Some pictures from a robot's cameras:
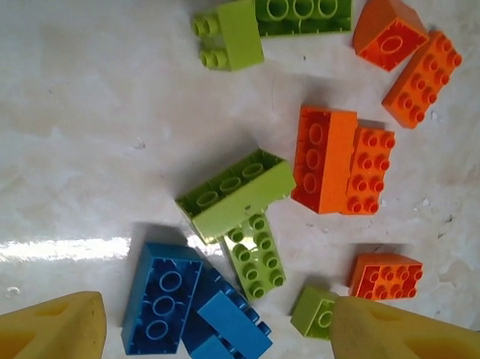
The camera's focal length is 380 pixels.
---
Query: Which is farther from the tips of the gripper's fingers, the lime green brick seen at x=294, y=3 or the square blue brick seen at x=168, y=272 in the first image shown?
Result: lime green brick
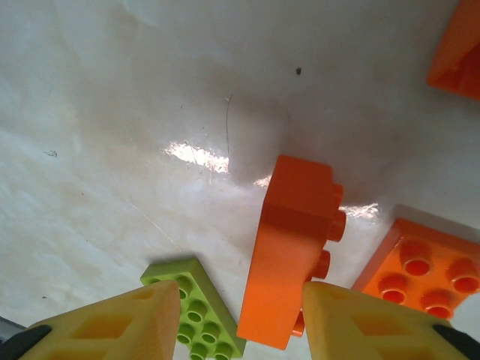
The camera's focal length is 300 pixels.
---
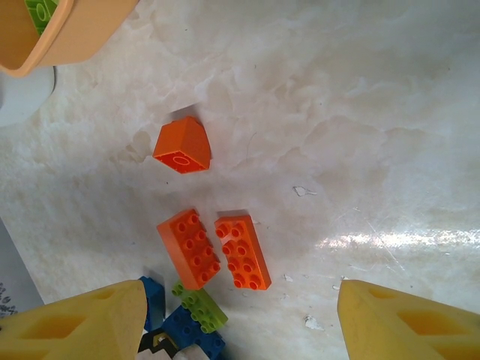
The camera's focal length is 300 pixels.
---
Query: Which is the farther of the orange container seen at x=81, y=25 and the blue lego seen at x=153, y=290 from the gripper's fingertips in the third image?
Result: blue lego
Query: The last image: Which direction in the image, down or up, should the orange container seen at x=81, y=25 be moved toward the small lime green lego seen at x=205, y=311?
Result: down
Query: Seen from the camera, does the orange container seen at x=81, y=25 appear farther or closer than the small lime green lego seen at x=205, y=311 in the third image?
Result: closer
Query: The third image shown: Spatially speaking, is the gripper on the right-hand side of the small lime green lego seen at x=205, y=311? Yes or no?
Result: yes
